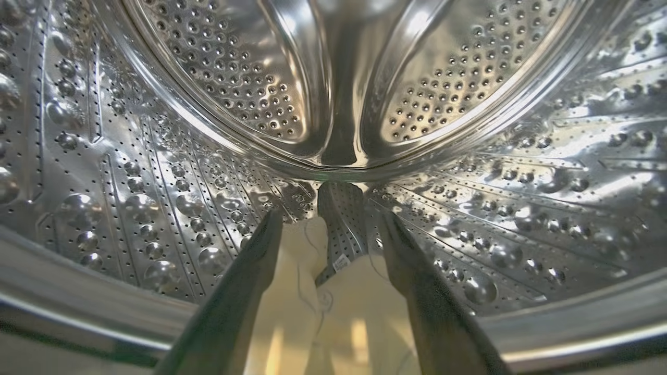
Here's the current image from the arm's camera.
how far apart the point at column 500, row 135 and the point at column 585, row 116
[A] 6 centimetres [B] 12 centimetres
A
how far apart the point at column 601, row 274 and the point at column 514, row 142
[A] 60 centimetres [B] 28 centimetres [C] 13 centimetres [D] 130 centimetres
C
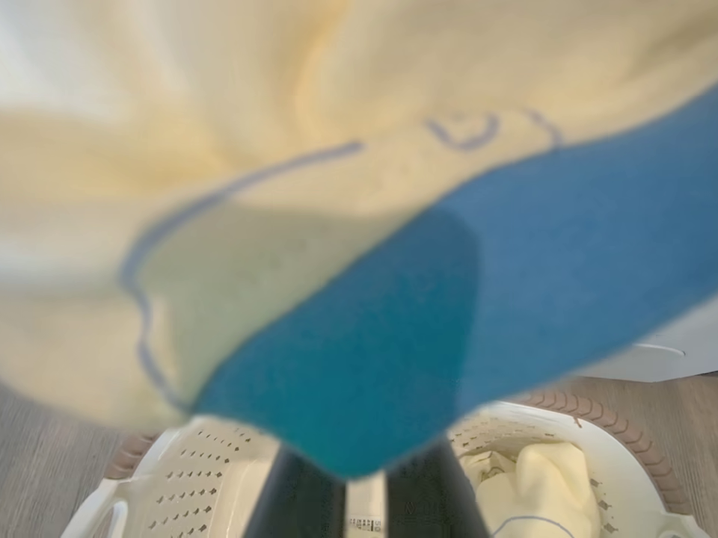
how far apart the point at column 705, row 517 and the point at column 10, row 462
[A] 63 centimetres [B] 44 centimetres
A
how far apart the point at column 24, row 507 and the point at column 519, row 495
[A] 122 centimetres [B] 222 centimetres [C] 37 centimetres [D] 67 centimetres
C
